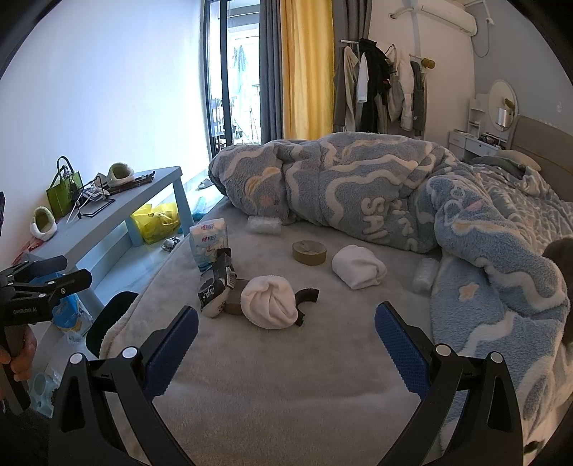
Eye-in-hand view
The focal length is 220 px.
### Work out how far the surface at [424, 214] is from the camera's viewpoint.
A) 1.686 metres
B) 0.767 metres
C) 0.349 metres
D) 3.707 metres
C

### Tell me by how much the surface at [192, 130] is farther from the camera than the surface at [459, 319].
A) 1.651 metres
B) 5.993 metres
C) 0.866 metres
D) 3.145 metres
A

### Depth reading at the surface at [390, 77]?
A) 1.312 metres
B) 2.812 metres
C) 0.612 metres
A

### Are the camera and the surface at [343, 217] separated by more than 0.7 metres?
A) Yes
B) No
B

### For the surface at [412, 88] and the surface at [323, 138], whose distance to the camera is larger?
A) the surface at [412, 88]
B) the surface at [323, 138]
A

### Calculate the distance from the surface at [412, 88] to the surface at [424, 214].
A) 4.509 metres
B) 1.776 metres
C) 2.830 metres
B

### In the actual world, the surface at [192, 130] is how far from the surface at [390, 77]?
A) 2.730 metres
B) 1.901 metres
B

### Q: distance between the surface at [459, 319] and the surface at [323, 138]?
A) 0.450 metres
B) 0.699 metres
A

